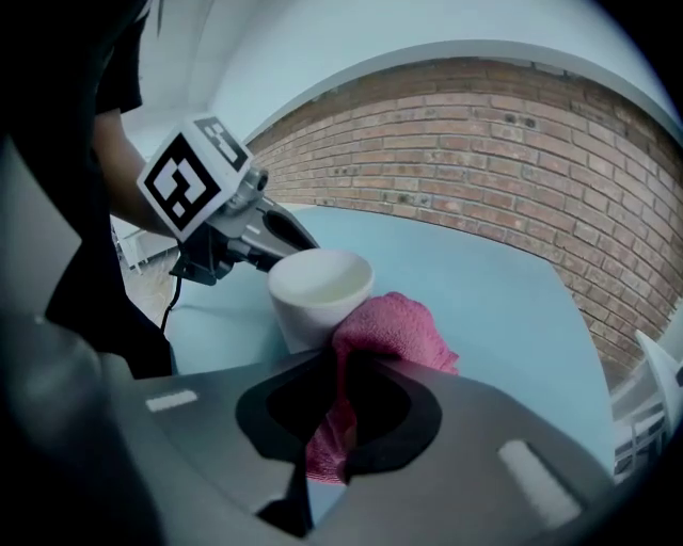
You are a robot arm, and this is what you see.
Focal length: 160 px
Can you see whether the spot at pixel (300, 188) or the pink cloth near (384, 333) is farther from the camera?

The spot at pixel (300, 188).

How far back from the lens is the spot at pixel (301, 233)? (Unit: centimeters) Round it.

19 cm.

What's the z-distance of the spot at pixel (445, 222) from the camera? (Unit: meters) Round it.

0.56 m.

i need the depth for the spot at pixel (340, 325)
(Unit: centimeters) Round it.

10 cm.

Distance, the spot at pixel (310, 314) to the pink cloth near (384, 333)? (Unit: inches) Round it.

2 in.

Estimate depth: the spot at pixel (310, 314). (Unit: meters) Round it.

0.10 m.

